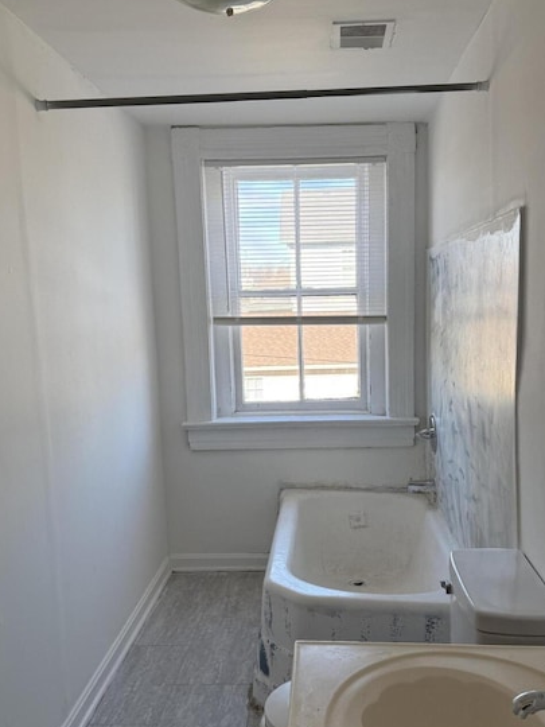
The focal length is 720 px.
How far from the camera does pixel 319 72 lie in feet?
9.18

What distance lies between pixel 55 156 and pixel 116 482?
1.26 meters

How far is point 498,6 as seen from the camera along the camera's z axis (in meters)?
2.08

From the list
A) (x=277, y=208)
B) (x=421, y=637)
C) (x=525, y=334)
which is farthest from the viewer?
(x=277, y=208)

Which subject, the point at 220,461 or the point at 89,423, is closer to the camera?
the point at 89,423

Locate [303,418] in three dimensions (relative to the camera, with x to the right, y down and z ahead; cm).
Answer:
(16, 29, 372)

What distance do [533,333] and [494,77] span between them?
2.81ft

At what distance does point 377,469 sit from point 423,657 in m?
2.42

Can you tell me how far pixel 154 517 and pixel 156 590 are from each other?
1.16ft

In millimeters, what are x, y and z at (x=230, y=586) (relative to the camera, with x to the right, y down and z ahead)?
(-210, 1127, 3555)

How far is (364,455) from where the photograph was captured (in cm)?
369

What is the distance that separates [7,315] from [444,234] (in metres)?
1.83

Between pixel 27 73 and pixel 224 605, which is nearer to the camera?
pixel 27 73

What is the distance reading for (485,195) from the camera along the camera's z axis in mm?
2270

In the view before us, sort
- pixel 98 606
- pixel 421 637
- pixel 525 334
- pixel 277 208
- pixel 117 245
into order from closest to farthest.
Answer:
1. pixel 525 334
2. pixel 421 637
3. pixel 98 606
4. pixel 117 245
5. pixel 277 208

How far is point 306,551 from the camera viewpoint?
11.0ft

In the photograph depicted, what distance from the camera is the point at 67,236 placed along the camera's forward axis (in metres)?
2.54

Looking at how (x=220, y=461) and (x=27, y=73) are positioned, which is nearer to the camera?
(x=27, y=73)

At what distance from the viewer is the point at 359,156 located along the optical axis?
3577mm

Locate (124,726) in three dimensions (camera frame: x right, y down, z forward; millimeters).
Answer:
(-505, 1239, 2384)

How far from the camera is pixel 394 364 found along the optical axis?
3.63 metres

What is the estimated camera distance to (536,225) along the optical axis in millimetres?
1693

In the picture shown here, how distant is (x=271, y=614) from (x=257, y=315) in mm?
1698
